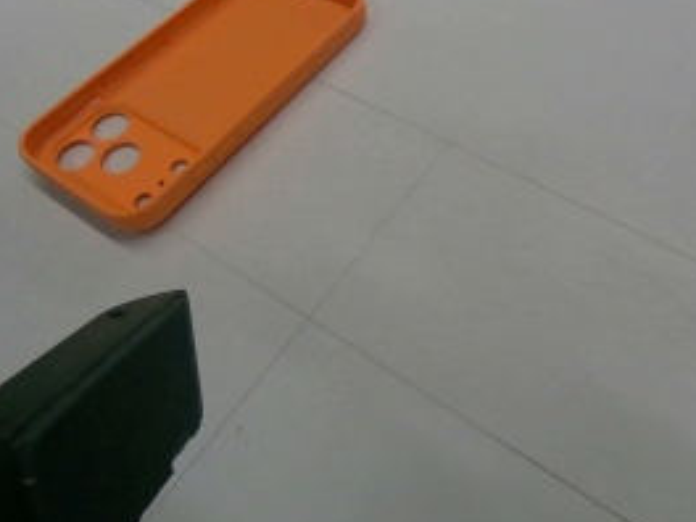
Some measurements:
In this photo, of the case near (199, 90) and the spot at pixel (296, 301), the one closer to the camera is the spot at pixel (296, 301).
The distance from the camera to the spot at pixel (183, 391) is 3.5 in.
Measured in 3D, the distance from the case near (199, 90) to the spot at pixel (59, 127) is 2.4 in.
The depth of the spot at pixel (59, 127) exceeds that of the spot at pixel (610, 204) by 2.3 in.
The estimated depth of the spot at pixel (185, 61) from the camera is 10.9 in.
